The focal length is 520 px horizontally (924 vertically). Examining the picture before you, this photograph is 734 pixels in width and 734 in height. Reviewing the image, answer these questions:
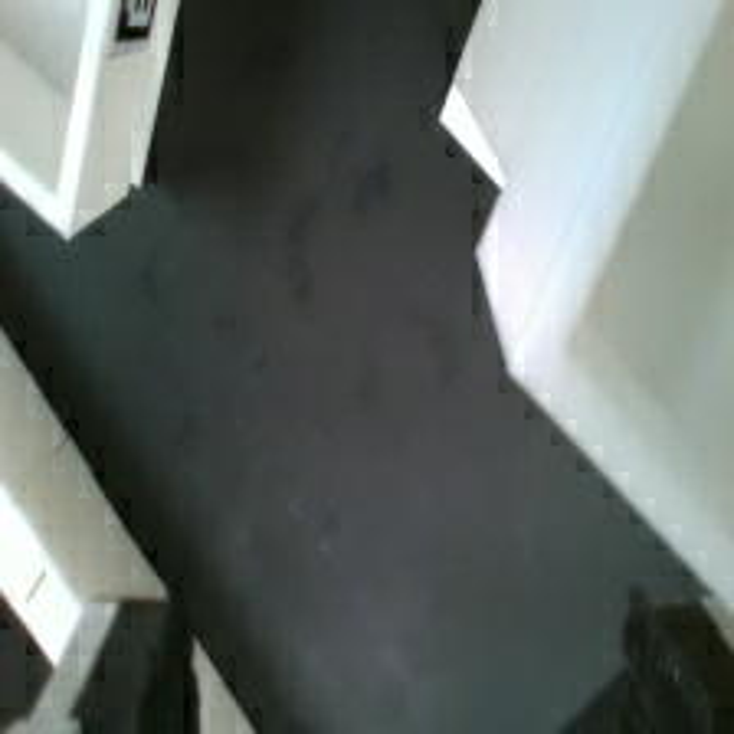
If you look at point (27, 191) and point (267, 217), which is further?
point (267, 217)

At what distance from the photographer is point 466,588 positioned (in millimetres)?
207

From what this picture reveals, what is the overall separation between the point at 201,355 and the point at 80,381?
0.05 m

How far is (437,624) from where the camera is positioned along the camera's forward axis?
21.1 centimetres

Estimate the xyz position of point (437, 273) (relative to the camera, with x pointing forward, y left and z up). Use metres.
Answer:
(0.182, -0.023, 0.017)

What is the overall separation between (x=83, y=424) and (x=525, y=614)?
17.9cm

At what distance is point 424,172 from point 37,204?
11.4 centimetres

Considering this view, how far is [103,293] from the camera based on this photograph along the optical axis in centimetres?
19.0

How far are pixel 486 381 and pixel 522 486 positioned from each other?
2.8cm

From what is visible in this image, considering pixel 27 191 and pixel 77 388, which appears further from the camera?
pixel 77 388

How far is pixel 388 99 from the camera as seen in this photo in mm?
171

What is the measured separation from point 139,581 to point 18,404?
0.06m

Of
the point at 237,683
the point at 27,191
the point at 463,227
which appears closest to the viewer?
the point at 27,191

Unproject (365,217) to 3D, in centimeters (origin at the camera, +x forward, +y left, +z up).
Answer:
(17.9, 0.2, 2.8)

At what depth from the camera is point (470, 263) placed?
0.593 ft

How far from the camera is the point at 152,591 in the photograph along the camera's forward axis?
20.9 cm

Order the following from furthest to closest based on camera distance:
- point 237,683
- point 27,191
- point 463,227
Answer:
point 237,683, point 463,227, point 27,191

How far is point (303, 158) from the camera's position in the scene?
0.18 metres

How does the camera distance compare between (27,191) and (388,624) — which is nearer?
(27,191)

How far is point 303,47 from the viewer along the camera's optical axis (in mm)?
169

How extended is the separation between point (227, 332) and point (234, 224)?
23 mm

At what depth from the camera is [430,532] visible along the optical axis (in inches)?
7.99

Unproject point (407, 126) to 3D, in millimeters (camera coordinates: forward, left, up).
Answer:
(172, -12, 44)
